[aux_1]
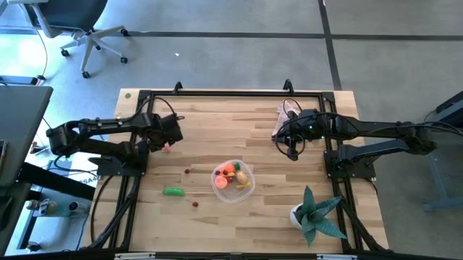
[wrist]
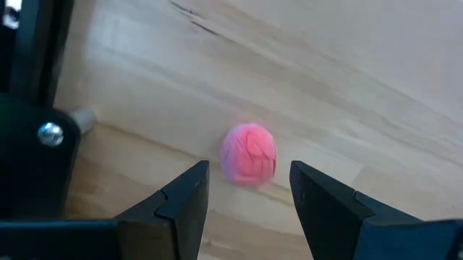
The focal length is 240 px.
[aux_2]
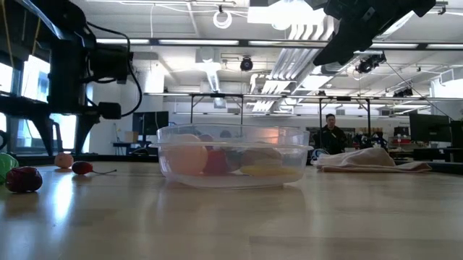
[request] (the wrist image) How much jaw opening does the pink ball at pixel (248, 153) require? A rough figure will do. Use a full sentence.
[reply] The pink ball at pixel (248, 153) measures 27 mm across.
